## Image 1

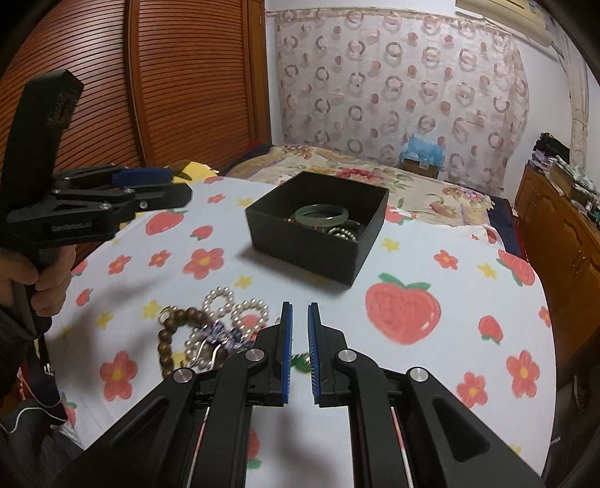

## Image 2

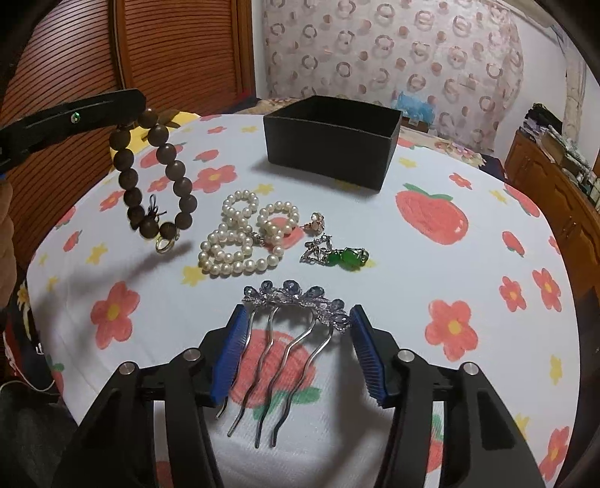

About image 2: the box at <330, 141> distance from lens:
19 centimetres
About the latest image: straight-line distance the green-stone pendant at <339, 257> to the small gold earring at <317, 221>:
3 centimetres
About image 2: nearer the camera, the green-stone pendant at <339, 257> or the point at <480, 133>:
the green-stone pendant at <339, 257>
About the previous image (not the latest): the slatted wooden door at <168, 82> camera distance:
66 centimetres
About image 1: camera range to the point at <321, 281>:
24 centimetres
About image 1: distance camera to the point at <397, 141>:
173 centimetres
